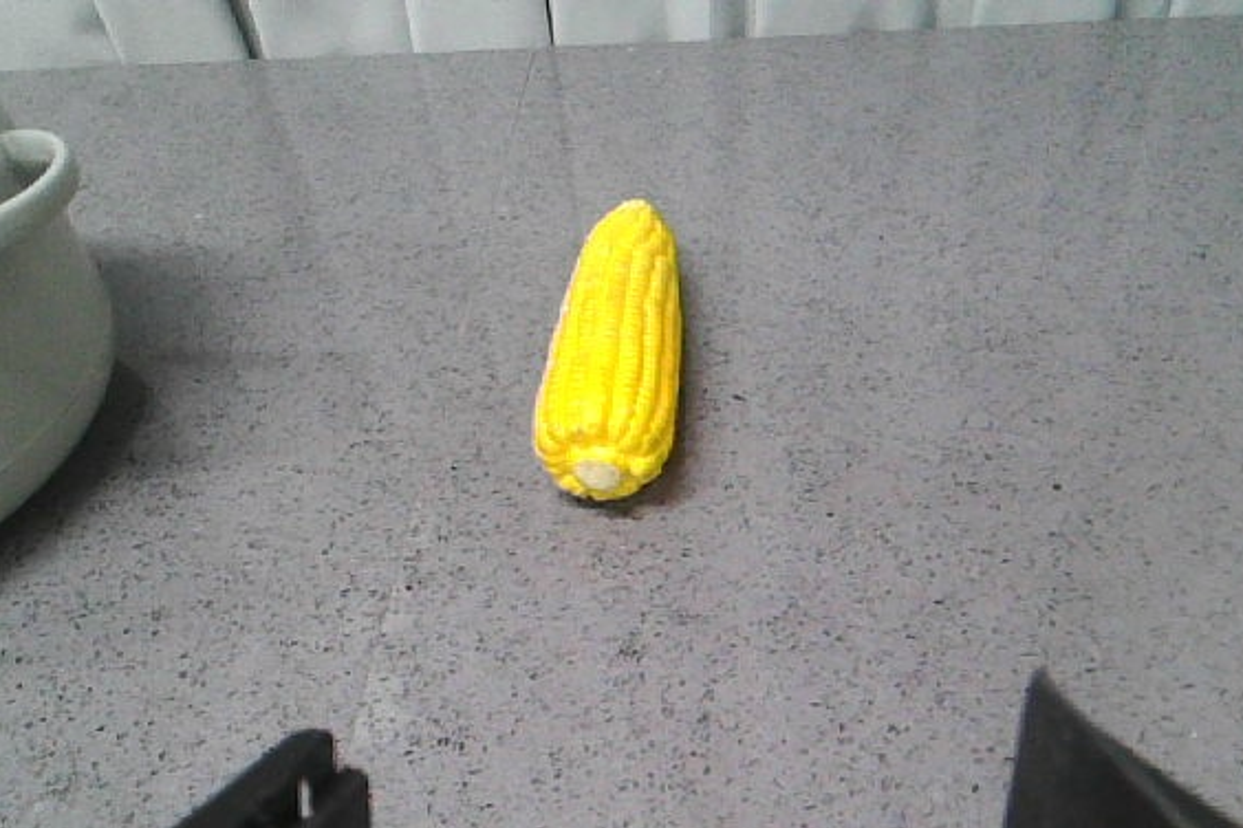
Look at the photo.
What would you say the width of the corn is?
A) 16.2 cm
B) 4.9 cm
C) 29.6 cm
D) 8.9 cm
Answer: B
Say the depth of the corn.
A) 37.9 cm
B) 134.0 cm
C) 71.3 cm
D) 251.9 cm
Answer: A
